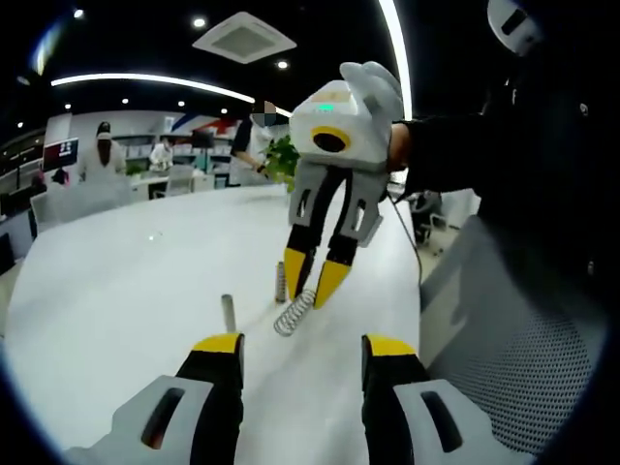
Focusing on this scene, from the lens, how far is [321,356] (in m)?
0.192

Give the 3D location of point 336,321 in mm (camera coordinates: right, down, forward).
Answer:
(36, 105, 248)

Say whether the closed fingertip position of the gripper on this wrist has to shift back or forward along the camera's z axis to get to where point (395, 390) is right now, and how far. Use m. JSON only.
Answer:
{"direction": "back", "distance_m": 0.062}

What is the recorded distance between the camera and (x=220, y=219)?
0.623m

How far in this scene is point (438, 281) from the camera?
29.8cm

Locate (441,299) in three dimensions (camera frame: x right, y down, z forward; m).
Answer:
(0.204, 0.093, 0.259)

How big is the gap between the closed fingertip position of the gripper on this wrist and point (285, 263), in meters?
0.077

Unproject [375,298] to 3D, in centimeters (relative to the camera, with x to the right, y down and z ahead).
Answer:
(10.5, 9.3, 30.2)

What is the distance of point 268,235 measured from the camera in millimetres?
525

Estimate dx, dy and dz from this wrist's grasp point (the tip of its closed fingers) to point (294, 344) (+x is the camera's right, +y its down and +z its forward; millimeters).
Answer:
(-20, 56, 88)

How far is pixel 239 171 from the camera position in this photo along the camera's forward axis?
1543mm

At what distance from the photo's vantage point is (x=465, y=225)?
27.6cm

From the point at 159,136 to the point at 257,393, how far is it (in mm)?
4615

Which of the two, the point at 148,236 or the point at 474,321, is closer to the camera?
the point at 474,321

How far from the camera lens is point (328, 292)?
165mm

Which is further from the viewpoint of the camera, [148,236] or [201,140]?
[201,140]

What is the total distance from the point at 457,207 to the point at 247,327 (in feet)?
14.613

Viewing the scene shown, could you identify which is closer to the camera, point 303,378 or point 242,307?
point 303,378

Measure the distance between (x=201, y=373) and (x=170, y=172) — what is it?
2.834m

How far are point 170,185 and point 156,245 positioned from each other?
7.746ft

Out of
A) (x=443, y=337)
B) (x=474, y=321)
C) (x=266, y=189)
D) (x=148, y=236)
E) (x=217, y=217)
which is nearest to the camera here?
(x=474, y=321)

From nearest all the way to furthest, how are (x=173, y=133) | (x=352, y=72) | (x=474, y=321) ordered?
(x=352, y=72)
(x=474, y=321)
(x=173, y=133)

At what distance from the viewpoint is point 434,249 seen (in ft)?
9.986

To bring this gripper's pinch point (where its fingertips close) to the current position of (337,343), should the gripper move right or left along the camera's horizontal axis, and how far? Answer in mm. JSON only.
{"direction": "right", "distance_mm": 29}

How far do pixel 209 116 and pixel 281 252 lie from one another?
4.854 metres

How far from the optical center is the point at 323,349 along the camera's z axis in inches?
7.93
